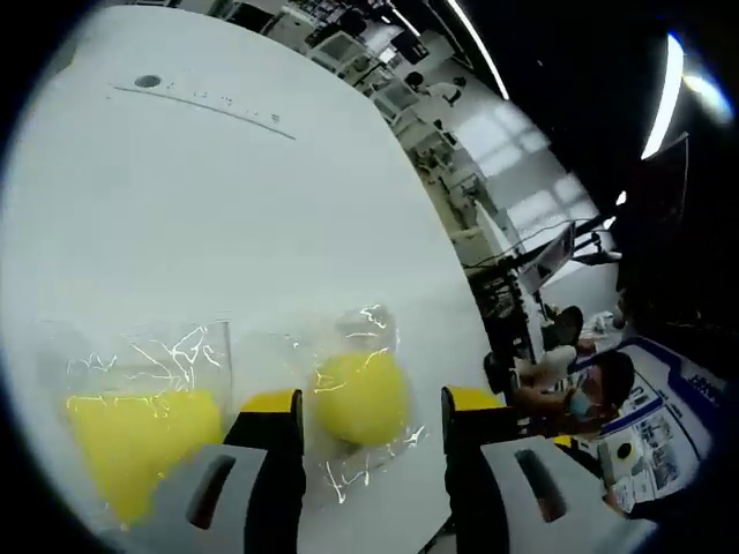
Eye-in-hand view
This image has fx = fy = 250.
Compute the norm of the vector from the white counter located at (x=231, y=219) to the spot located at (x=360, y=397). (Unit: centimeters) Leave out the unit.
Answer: 17.4
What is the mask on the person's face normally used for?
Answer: Covering the nose and mouth
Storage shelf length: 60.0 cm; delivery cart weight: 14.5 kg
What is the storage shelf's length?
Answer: 60.0 cm
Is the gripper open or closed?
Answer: The gripper is open.
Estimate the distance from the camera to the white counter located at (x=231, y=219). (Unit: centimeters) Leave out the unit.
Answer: 17.9
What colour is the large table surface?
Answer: The large table surface is white.
